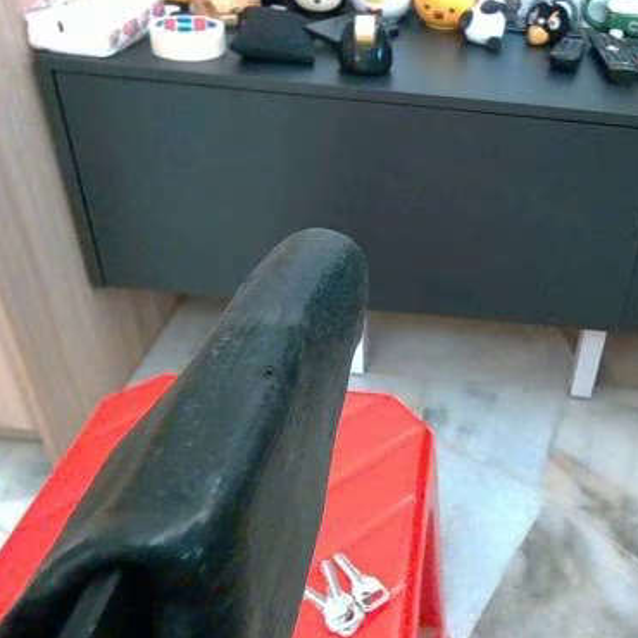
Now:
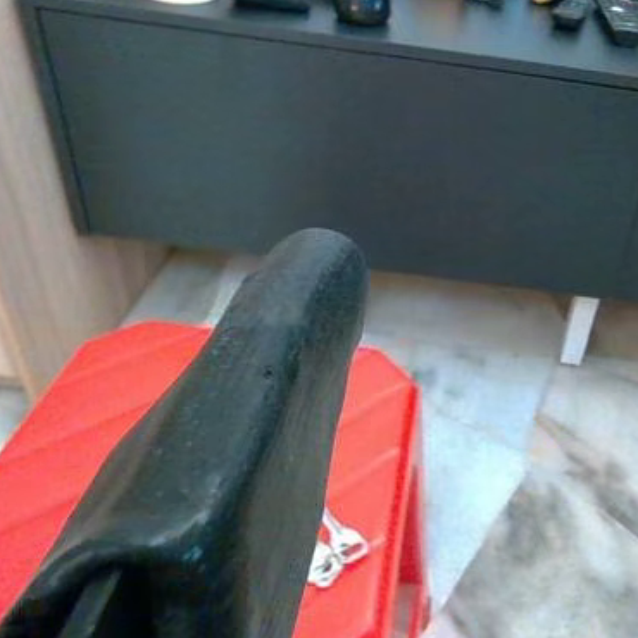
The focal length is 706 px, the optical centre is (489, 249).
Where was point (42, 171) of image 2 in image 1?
[57, 226]
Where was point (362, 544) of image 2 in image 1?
[383, 591]
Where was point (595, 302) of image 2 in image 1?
[603, 334]
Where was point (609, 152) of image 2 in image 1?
[610, 188]
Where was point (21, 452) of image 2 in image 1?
[47, 509]
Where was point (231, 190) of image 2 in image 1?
[242, 238]
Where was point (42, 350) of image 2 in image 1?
[59, 402]
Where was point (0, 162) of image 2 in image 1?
[18, 220]
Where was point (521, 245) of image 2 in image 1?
[527, 282]
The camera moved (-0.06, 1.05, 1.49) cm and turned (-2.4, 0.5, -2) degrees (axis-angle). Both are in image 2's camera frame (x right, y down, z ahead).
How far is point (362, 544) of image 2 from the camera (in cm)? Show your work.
In image 1: (383, 591)
Lens distortion: small
With the camera's turn undone = (383, 591) rotated by (2.4, -0.5, 2) degrees = (368, 552)
Disparity in y = 552 - 544 = 8 px, too small to triangulate
Depth by eye ≈ 42.7 cm
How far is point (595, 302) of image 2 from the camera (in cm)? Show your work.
In image 1: (603, 334)
Lens distortion: small
With the camera's turn undone = (603, 334) rotated by (2.4, -0.5, 2) degrees = (594, 308)
Disparity in y = 308 - 302 = 6 px, too small to triangulate
Depth by eye ≈ 112.1 cm
